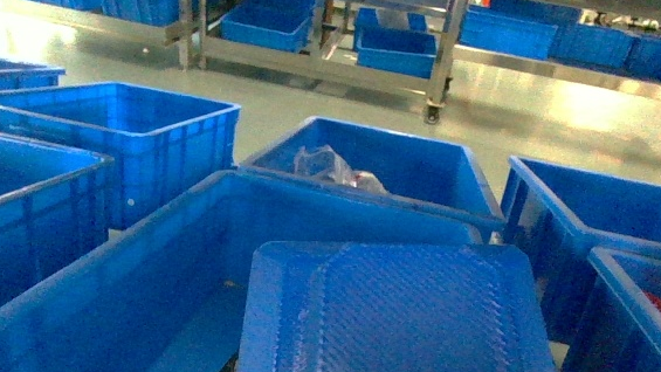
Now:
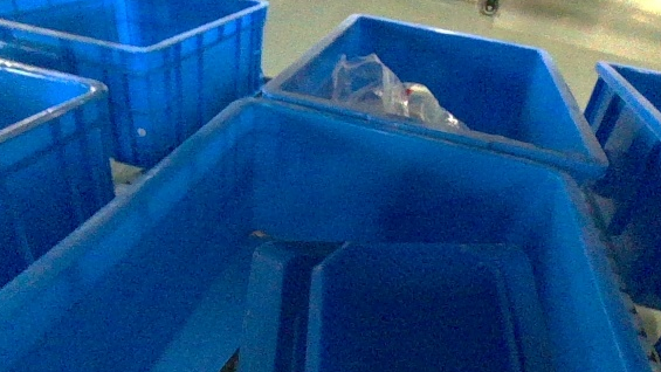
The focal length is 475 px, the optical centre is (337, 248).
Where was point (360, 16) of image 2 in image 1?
[318, 118]
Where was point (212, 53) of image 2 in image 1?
[193, 142]
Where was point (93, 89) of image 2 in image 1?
[102, 160]
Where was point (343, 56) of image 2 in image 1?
[303, 148]
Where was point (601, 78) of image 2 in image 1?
[512, 168]
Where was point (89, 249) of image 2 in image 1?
[113, 257]
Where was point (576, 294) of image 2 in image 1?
hidden
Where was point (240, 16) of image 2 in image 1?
[218, 115]
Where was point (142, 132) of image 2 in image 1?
[131, 202]
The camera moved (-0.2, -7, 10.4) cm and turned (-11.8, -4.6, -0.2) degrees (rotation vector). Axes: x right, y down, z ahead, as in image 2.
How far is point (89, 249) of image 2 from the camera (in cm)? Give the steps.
Match in image 1: (113, 257)
Lens distortion: small
Corrected for the turn = (113, 257) rotated by (11.8, 4.6, 0.2) degrees = (155, 159)
Shift in y = 159 − 249 = -90 px
Pixels from centre = 159 − 248 = -89 px
Depth = (focal length × move down − pixels from centre × move ahead) / shift = (475 × (-7) − (-89) × 10.4) / (-90) = (-3325 − (-925.6)) / (-90) = -2399.4 / (-90) = 26.7 cm
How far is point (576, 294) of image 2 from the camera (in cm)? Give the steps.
Match in image 1: hidden, so can't triangulate
Estimated depth ≈ 32.7 cm
